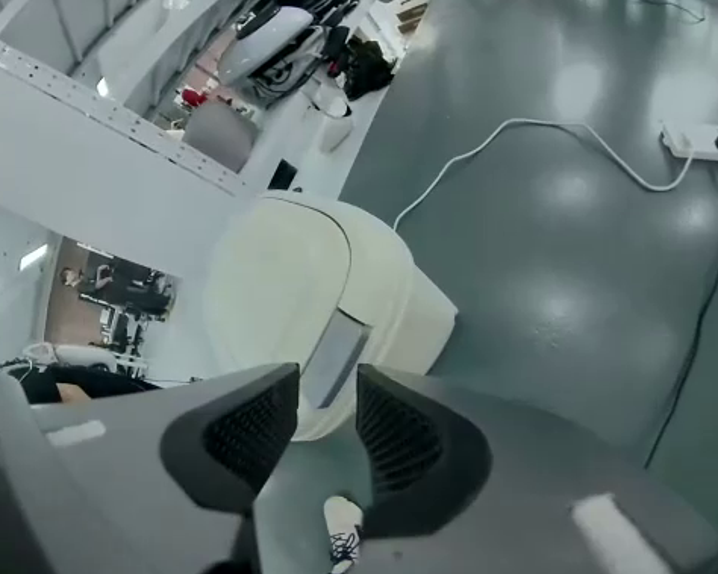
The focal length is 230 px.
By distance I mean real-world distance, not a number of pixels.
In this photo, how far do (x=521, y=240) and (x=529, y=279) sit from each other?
3.28 inches

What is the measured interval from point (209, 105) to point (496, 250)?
92.4 centimetres

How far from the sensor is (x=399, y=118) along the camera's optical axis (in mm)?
700

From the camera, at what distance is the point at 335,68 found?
1.735ft

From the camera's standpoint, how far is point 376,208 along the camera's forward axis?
0.664 m

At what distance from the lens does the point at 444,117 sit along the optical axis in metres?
0.588

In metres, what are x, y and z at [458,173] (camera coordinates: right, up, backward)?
(0.262, 0.285, -0.529)

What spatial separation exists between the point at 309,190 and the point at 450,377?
1.041m

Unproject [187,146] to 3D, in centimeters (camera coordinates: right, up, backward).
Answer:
(-40.6, 33.1, -39.1)

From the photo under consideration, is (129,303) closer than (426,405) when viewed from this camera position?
No

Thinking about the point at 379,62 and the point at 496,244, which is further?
the point at 379,62

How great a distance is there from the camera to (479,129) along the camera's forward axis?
51.4 cm

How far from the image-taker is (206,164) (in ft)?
1.449

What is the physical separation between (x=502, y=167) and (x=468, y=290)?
1.013 feet

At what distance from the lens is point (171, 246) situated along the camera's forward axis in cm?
43.5

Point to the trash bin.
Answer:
[318, 294]

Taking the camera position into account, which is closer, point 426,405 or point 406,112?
point 426,405

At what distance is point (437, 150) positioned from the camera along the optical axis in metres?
0.581
